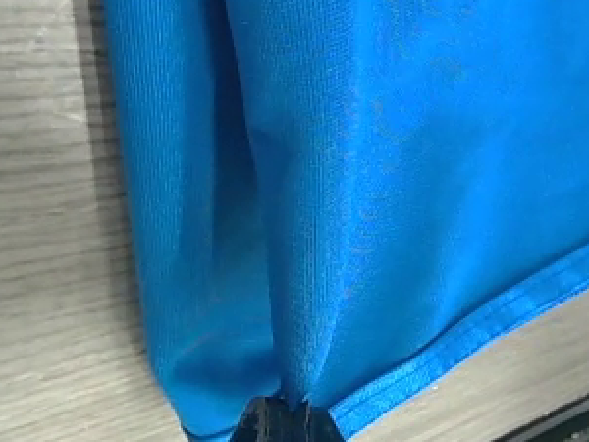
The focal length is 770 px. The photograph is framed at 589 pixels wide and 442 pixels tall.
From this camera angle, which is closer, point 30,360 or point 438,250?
point 30,360

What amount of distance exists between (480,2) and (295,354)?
86mm

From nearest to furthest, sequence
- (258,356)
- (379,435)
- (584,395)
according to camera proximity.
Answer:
(258,356), (379,435), (584,395)

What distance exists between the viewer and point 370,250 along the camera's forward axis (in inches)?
7.33

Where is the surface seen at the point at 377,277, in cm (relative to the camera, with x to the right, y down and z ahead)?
(2.1, 1.4, 19.2)

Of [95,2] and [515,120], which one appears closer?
[95,2]

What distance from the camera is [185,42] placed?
13.3 centimetres

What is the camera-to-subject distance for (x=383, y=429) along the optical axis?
262 mm

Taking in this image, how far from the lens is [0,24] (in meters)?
0.115

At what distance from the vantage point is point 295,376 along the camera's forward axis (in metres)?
0.151

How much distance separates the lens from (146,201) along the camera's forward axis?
141 millimetres

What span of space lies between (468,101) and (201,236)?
0.240ft

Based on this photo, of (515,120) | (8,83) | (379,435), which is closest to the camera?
(8,83)

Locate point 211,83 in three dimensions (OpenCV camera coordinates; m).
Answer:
(-0.015, -0.024, 0.142)

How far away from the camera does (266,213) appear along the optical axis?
0.497 ft

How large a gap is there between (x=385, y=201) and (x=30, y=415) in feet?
0.303

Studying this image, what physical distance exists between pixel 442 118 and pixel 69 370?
0.100 m

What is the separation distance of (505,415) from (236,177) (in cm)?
22.1

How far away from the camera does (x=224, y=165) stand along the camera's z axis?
0.500ft

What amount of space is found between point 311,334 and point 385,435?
0.130 m

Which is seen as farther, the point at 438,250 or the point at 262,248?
the point at 438,250

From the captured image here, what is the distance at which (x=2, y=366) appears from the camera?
5.85 inches

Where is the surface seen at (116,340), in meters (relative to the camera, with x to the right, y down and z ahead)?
(-0.038, 0.026, 0.163)
